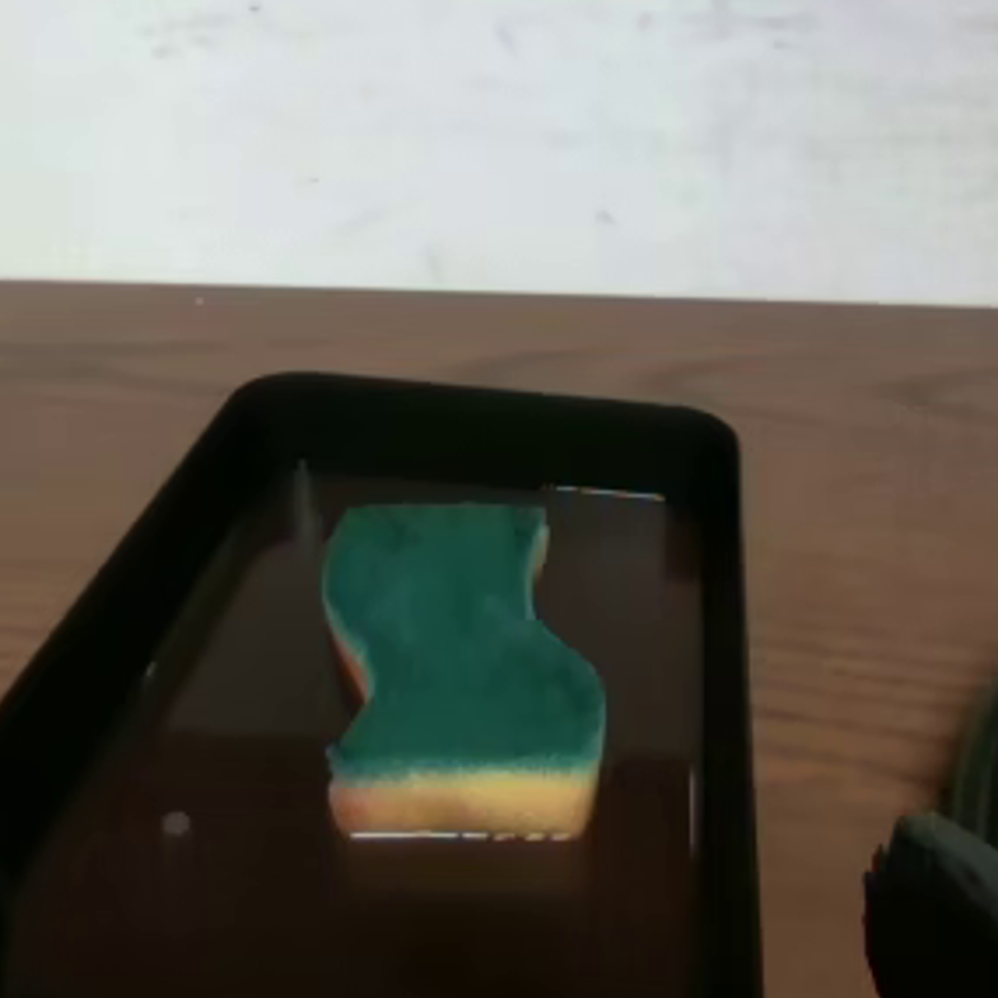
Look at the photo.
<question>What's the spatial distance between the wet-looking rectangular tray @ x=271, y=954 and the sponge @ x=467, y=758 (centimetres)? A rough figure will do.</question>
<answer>7cm</answer>
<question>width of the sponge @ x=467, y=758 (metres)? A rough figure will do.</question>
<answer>0.07m</answer>
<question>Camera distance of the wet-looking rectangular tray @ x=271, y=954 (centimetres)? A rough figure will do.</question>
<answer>27cm</answer>
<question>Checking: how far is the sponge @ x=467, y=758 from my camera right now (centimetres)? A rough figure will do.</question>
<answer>29cm</answer>
